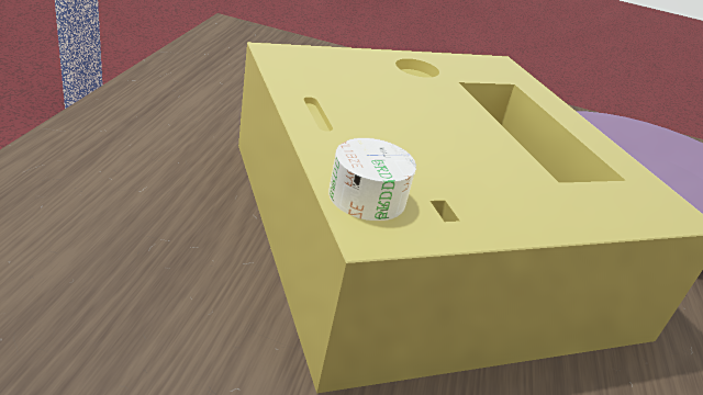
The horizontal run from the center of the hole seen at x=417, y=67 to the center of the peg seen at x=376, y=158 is 0.164 m.
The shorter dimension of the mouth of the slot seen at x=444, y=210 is 0.008 m.
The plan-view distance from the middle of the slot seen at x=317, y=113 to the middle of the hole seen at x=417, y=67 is 0.108 m.
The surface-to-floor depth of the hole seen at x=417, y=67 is 0.007 m.
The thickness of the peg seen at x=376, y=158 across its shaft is 0.033 m.
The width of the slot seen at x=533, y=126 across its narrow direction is 0.043 m.
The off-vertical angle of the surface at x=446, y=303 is 0°.
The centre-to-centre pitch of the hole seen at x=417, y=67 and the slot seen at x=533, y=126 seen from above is 0.088 m.
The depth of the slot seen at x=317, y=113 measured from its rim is 0.004 m.
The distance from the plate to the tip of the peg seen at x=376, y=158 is 0.019 m.
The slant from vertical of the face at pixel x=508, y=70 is 90°.
